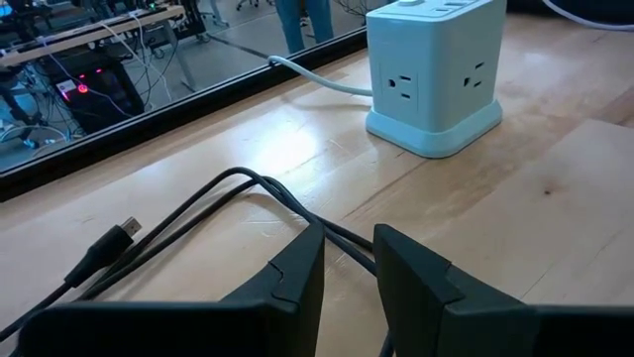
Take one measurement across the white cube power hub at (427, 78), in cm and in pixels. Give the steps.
Actual size ≈ 8.5 cm
Endpoints: (371, 78), (496, 79)
Size in pixels = √((496 − 371)² + (79 − 78)²) = 125 px
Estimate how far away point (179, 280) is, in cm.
17.6
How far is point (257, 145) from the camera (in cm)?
27.8
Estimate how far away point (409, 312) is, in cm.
7.6
